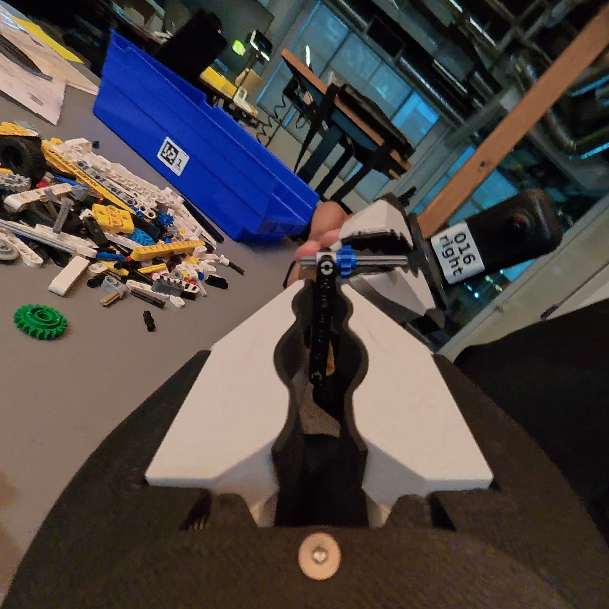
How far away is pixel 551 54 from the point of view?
3.25 meters

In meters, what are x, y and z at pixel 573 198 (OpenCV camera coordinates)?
(3.306, -1.294, 4.174)

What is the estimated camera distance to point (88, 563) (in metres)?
0.05

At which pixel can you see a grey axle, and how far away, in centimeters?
(378, 259), 14.3 centimeters

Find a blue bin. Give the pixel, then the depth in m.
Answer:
(196,150), 0.466 m

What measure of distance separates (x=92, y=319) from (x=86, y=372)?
0.04 metres

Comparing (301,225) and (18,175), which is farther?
(301,225)

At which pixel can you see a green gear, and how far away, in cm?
(40, 320), 18.6 cm

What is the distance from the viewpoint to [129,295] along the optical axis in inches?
10.13

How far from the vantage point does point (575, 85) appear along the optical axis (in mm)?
2585

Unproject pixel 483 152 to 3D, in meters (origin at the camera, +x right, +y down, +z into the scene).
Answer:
(1.336, -1.125, 2.584)

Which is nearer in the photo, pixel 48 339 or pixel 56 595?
pixel 56 595

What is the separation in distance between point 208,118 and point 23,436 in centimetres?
41.2

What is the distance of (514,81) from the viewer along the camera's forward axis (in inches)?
145.42

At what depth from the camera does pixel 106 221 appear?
0.892ft

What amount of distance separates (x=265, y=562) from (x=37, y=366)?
174 millimetres

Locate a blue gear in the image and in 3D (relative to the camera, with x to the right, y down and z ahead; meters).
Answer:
(344,258), at (0.016, -0.018, 0.137)

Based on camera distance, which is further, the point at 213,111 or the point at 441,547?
the point at 213,111

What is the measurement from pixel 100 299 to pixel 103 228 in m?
0.07

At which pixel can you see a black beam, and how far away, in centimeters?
(321,327), 14.2 centimeters

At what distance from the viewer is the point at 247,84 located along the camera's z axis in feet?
12.72

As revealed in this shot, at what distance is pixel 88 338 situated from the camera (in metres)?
0.21
